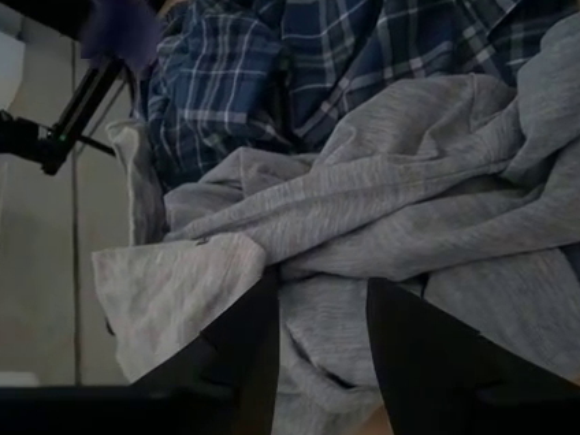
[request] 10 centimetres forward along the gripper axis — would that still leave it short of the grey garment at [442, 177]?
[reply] no
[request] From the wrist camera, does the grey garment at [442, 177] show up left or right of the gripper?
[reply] right
